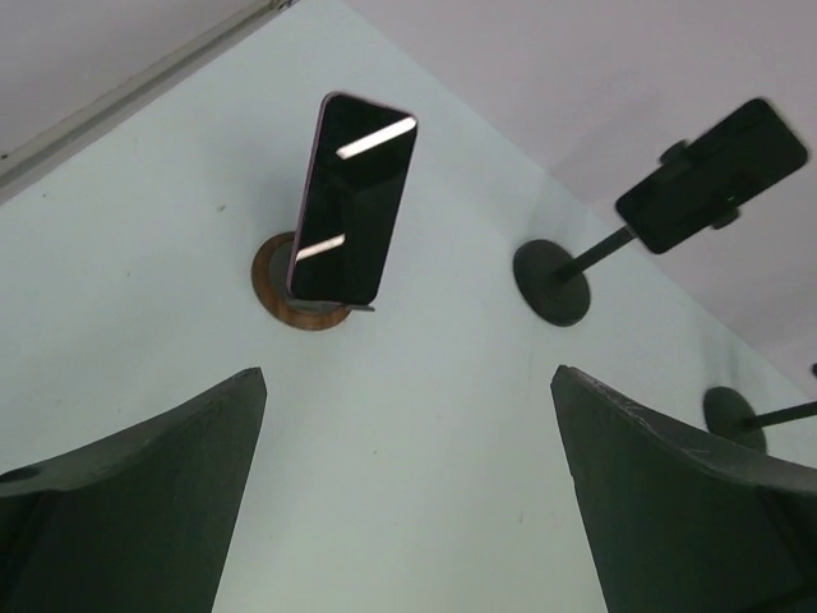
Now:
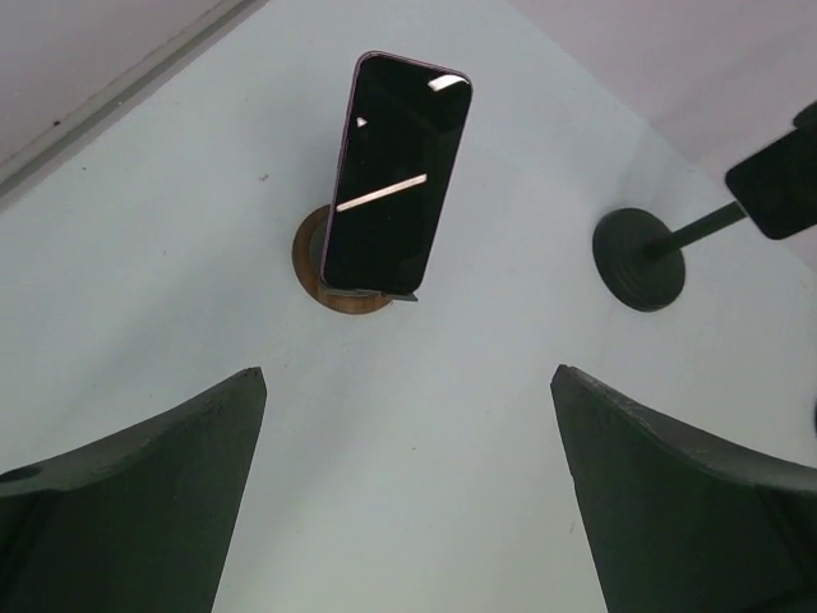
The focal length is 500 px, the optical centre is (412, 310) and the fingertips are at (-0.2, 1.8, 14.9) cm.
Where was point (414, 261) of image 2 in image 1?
[370, 275]
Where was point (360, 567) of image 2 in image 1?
[334, 568]
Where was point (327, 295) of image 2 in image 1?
[288, 311]
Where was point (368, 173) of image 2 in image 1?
[330, 196]
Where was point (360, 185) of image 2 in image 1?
[324, 208]
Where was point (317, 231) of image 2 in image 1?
[275, 254]
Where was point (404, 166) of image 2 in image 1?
[361, 192]
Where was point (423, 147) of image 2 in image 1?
[377, 177]
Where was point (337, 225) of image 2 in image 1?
[304, 242]
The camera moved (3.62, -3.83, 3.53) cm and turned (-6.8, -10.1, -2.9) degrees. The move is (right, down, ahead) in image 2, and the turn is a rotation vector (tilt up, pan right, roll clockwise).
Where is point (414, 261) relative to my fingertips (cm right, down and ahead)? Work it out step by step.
In image 1: (370, 275)
Lens distortion: small
With the camera's turn undone = (370, 275) rotated by (6.8, 10.1, 2.9) degrees = (462, 215)
Parallax in x = 462 - 414 = 48 px
Pixels from centre = 462 - 412 = 50 px
Depth = (focal length · move right - pixels from centre · move ahead) / parallax = (500 · 3.62 - 50 · 3.53) / 48 = (1810 - 176.5) / 48 = 1633.5 / 48 = 34.0 cm
Right of the camera = (x - centre x) · depth / focal length = (414 - 412) · 34.0 / 500 = 0.1 cm
Down from the camera = (y - centre y) · depth / focal length = (261 - 310) · 34.0 / 500 = -3.3 cm
From the fingertips = (right, down, depth) - fingertips = (0.1, -3.3, 34.0) - (-0.2, 1.8, 14.9) = (0.3, -5.1, 19.1) cm
Between the fingers? no
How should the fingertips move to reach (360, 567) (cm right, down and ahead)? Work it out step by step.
In image 1: (334, 568)
Lens distortion: small
With the camera's turn undone = (334, 568) rotated by (6.8, 10.1, 2.9) degrees = (414, 492)
Parallax in y = 492 - 567 = -75 px
Pixels from centre = 492 - 310 = 182 px
Depth = (focal length · move down - pixels from centre · move ahead) / parallax = (500 · (-3.83) - 182 · 3.53) / (-75) = (-1915 - 642.46) / (-75) = -2557.46 / (-75) = 34.1 cm
Right of the camera ≈ -3.6 cm
Down from the camera ≈ 17.7 cm
From the fingertips = (right, down, depth) - fingertips = (-3.6, 17.7, 34.1) - (-0.2, 1.8, 14.9) = (-3.4, 15.9, 19.2) cm
Between the fingers? no
